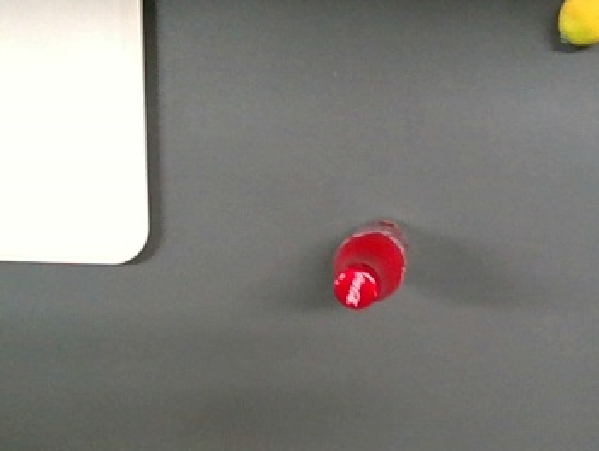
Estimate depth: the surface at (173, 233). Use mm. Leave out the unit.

613

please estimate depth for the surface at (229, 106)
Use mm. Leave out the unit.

590

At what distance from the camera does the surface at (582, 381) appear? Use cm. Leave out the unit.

55.9

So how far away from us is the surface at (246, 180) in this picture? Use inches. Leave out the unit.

23.4

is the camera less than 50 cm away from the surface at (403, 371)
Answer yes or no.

No

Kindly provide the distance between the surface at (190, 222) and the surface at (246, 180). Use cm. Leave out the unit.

6.5

